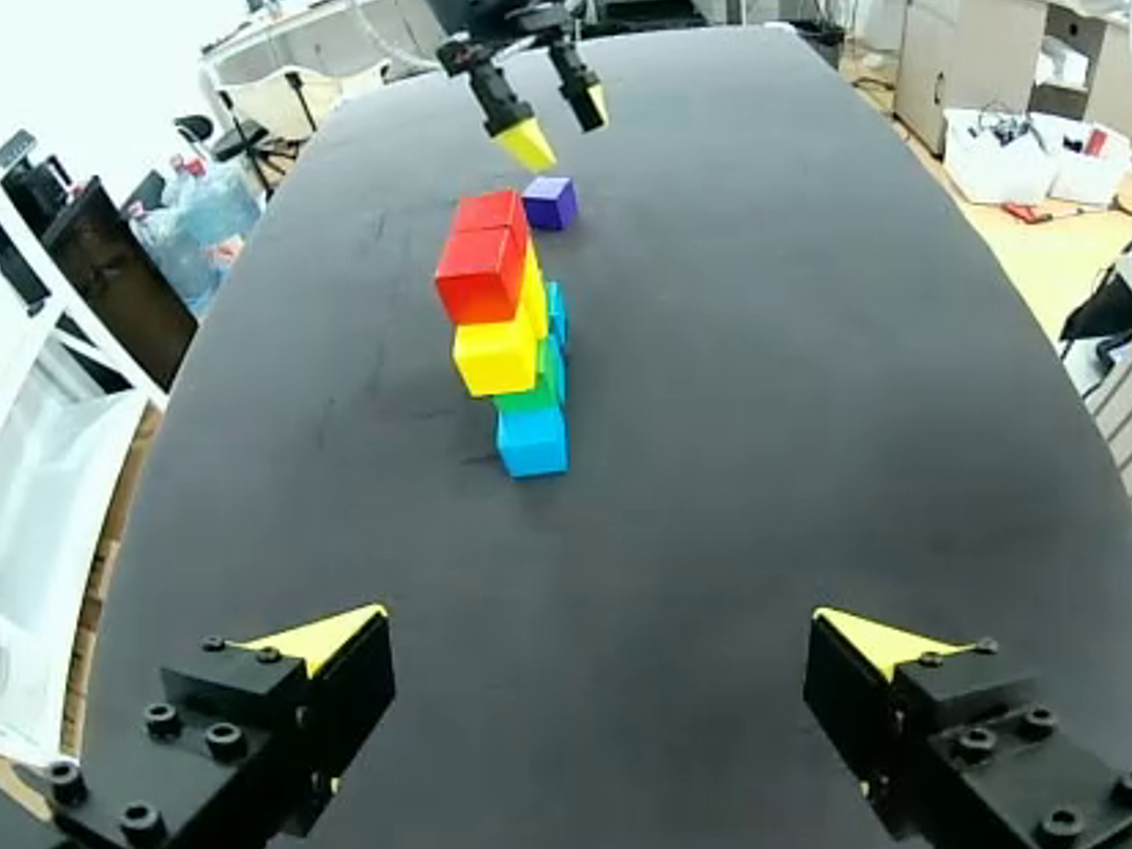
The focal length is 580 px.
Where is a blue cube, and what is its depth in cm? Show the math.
Location: (530, 436)
Edges: (497, 443), (566, 443)
Span in pixels = 566 − 497 = 69 px
Physical span ≈ 3.5 cm
Depth = focal length × physical span ÷ span in pixels = 580 × 3.5 ÷ 69 = 29.4 cm
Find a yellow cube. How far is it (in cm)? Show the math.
Location: (500, 351)
Edges: (459, 369), (535, 345)
Span in pixels = √((535 − 459)² + (369 − 345)²) = 80 px
Physical span ≈ 3.6 cm
Depth = focal length × physical span ÷ span in pixels = 580 × 3.6 ÷ 80 = 26.1 cm
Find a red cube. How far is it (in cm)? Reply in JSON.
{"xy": [481, 264], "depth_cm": 23.8}
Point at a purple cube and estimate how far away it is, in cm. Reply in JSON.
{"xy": [549, 201], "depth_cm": 41.6}
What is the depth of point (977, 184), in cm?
153.1
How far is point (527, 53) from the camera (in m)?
0.71
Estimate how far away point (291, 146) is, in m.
1.95
